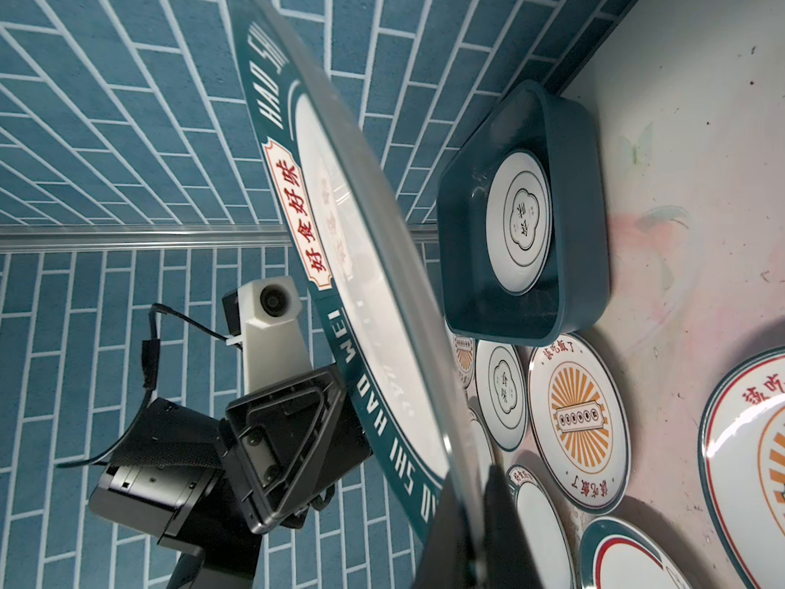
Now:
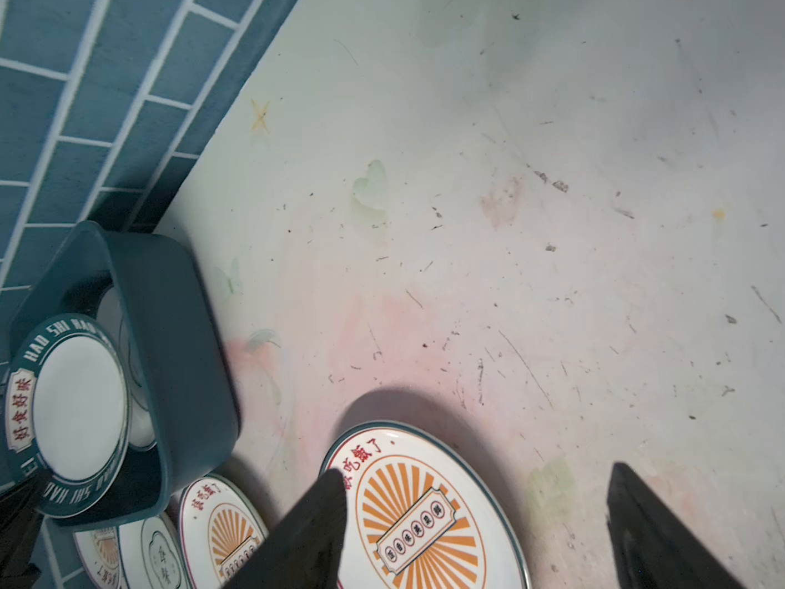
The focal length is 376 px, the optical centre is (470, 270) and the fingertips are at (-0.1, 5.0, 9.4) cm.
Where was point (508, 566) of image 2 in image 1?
out of view
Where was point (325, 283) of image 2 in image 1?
out of view
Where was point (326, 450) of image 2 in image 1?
[736, 355]
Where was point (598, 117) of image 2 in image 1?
out of view
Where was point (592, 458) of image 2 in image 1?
out of view
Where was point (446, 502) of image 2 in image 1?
out of view
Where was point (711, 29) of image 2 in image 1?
out of view
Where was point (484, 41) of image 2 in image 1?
out of view
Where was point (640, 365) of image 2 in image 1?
out of view
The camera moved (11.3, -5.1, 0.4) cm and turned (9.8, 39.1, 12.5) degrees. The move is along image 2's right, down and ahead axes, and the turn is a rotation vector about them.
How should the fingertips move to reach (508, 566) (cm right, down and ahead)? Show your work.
In image 1: out of view, so can't triangulate
Depth ≈ 24.0 cm
Right of the camera ≈ 2.3 cm
Down from the camera ≈ 17.6 cm
From the fingertips = (right, down, depth) − fingertips = (2.3, 17.6, 24.0) − (-0.1, 5.0, 9.4) = (2.4, 12.6, 14.6) cm
Between the fingers? no
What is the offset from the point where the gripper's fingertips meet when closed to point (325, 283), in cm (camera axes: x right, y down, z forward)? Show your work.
In image 1: out of view, so can't triangulate
Depth ≈ 30.1 cm
Right of the camera ≈ -11.7 cm
Down from the camera ≈ 0.9 cm
From the fingertips = (right, down, depth) − fingertips = (-11.7, 0.9, 30.1) − (-0.1, 5.0, 9.4) = (-11.6, -4.1, 20.7) cm
Between the fingers? no
